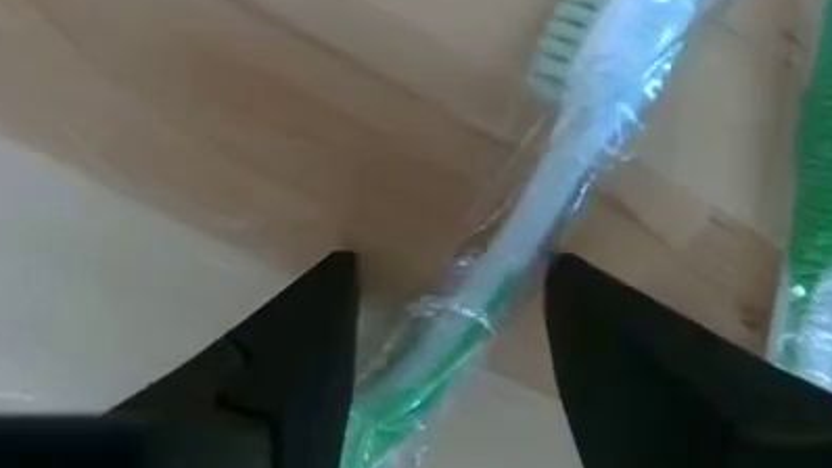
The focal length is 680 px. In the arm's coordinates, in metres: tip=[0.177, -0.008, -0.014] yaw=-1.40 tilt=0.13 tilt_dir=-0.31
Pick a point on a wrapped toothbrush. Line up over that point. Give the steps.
Wrapped toothbrush: pixel (557, 182)
Spot straight below the gripper: (452, 277)
Offset right in the picture ~ 0.016 m
Offset up in the picture ~ 0.016 m
Picture right, in the arm's axes = (cos(yaw), sin(yaw)) = (cos(-1.40), sin(-1.40)) = (0.170, -0.985)
Picture up, in the arm's axes = (-sin(yaw), cos(yaw)) = (0.985, 0.170)
Move = offset right * picture right + offset up * picture up = 0.016 * (0.170, -0.985) + 0.016 * (0.985, 0.170) = (0.018, -0.013) m
Goal = tip + move = (0.177, -0.008) + (0.018, -0.013) = (0.195, -0.021) m
Distance to move = sqrt(0.018**2 + (-0.013)**2) = 0.022 m
Lined up before the move (within 0.02 m)? 0.022 >= 0.02, so no
